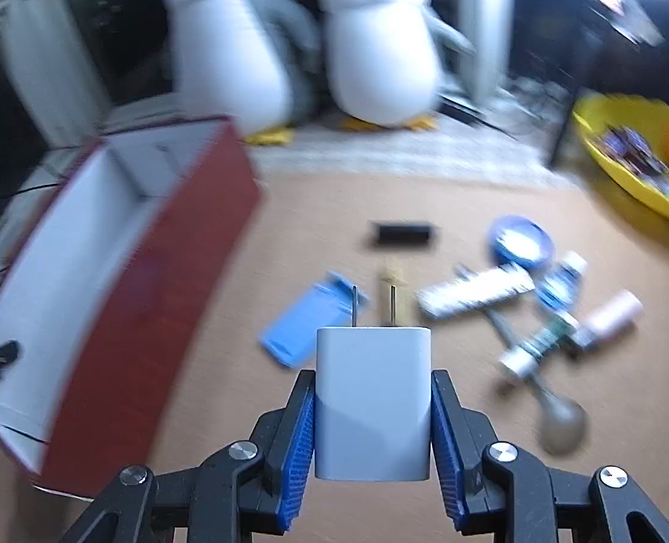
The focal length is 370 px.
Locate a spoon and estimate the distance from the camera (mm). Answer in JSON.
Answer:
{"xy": [558, 418], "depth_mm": 200}

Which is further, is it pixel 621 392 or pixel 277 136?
pixel 277 136

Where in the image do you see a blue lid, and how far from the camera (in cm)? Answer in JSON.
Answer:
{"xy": [520, 240], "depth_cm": 27.8}

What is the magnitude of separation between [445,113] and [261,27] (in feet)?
0.796

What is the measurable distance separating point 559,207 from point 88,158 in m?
0.490

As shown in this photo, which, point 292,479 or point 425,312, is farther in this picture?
point 425,312

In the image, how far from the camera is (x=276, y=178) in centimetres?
39.2

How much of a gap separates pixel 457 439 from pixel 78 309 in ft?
1.332

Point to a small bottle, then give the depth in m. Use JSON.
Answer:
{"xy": [561, 282], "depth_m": 0.248}

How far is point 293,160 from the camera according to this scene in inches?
16.08

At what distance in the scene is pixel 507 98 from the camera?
41.6 centimetres

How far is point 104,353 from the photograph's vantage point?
19.2 cm

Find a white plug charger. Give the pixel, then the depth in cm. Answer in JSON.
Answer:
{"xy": [372, 403], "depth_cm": 9.3}

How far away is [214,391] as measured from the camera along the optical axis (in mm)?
264

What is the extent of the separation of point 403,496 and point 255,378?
13.4 cm

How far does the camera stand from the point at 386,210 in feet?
1.102

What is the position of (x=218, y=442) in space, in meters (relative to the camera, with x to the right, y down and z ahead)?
(-0.086, 0.121, 0.240)

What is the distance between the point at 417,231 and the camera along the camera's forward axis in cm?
29.8

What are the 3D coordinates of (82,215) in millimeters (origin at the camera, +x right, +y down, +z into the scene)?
(-280, -63, 342)

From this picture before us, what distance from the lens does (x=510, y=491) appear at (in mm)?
57

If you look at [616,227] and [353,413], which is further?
[616,227]

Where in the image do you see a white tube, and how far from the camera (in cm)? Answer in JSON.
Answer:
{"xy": [476, 291], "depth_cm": 25.7}

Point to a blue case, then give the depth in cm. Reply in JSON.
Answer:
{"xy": [304, 321], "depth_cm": 28.0}
